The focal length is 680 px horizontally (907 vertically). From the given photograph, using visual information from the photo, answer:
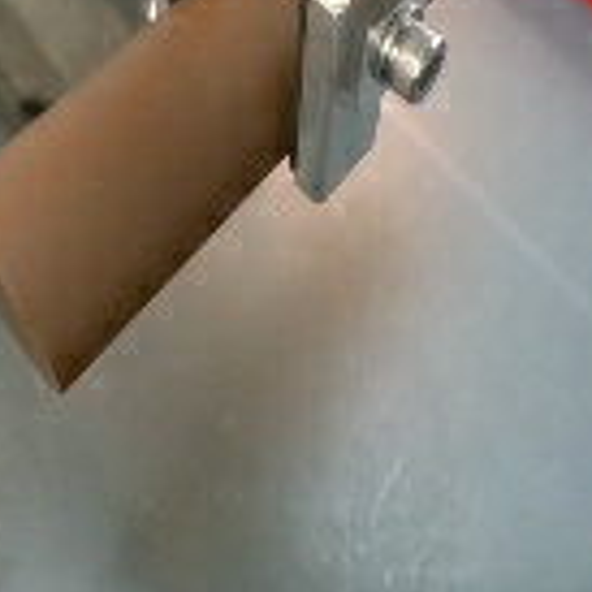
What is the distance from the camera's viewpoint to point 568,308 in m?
0.249

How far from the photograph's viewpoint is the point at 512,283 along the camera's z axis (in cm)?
25.2

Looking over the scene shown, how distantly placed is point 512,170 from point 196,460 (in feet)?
0.494

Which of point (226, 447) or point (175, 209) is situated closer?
point (175, 209)

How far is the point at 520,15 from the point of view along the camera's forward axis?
311 millimetres

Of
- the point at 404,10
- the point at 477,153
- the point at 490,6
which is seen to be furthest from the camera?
the point at 490,6

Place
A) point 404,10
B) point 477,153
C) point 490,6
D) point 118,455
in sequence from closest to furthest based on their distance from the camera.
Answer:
point 404,10 < point 118,455 < point 477,153 < point 490,6

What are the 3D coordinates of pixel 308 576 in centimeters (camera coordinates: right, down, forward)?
(0.3, 6.2, 20.5)

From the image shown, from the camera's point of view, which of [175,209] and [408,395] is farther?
[408,395]

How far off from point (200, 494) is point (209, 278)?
60 mm

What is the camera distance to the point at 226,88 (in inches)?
4.69

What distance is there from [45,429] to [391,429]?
112 millimetres

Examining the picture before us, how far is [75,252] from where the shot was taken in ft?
0.344

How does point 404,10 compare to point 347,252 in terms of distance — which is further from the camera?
point 347,252

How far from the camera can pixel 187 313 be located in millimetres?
237

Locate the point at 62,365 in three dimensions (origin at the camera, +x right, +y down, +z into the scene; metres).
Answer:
(-0.038, 0.008, 0.107)

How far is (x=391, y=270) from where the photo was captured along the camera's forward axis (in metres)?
0.250

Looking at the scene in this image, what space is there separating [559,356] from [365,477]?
7.7 cm

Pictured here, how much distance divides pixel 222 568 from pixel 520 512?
92 mm

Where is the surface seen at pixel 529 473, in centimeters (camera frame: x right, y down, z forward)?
(7.3, 4.1, 22.4)

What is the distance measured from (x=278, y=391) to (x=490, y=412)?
6.9 cm

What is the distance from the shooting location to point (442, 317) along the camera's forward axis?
24.4cm

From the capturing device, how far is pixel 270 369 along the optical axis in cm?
23.1
